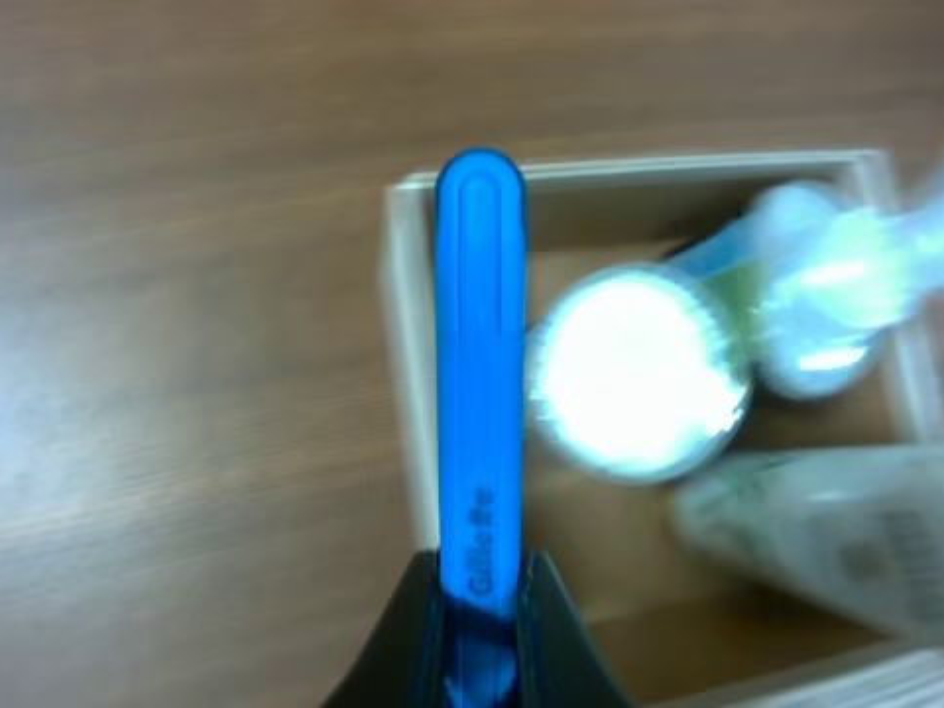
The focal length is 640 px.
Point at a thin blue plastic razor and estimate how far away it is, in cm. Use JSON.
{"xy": [478, 207], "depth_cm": 7.6}
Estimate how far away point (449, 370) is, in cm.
8.0
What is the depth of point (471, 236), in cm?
7.7
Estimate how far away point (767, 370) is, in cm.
23.3
